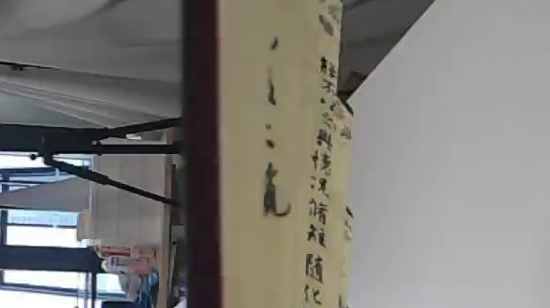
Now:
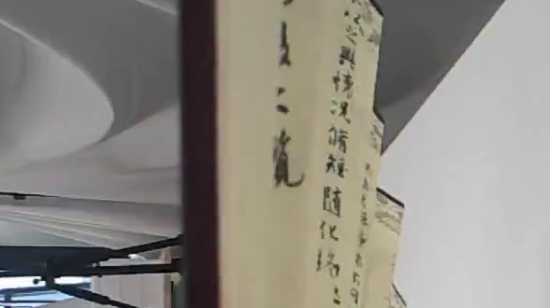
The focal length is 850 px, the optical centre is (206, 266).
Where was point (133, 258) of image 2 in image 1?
[133, 138]
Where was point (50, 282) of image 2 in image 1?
[48, 158]
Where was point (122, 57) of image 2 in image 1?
out of view
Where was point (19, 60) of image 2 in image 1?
out of view
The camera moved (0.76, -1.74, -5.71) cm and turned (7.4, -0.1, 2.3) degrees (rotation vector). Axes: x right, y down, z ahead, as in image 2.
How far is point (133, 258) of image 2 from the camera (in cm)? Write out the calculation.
Same point in image 1: (133, 138)
Lens distortion: small
With the camera's turn undone = (133, 138) rotated by (-7.4, 0.1, -2.3) degrees = (132, 252)
Disparity in y = 252 - 258 = -6 px, too small to triangulate
Depth by eye ≈ 268.6 cm
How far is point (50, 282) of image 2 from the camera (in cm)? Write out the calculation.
Same point in image 1: (48, 158)
Lens distortion: small
With the camera's turn undone = (48, 158) rotated by (-7.4, 0.1, -2.3) degrees = (49, 275)
Disparity in y = 275 - 282 = -7 px, too small to triangulate
Depth by eye ≈ 244.0 cm
